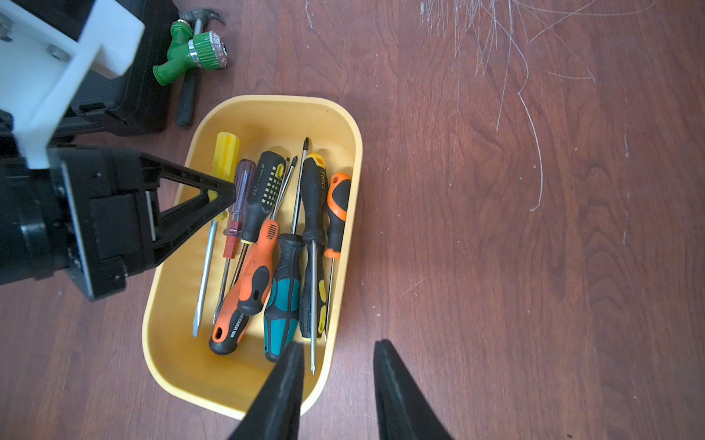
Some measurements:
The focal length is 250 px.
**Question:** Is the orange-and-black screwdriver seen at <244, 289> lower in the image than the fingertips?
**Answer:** No.

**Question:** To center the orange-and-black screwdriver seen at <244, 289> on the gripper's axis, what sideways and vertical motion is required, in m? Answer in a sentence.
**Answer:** Move 0.086 m to the left and 0.062 m down.

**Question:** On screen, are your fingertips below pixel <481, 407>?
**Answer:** No.

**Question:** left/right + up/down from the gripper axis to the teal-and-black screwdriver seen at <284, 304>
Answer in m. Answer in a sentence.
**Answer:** The alignment correction needed for the teal-and-black screwdriver seen at <284, 304> in gripper coordinates is 0.053 m to the left and 0.077 m down.

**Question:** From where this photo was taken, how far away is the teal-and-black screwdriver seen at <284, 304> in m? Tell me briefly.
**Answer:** Around 0.222 m.

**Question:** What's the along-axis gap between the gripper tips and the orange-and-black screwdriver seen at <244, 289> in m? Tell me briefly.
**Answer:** 0.104 m forward.

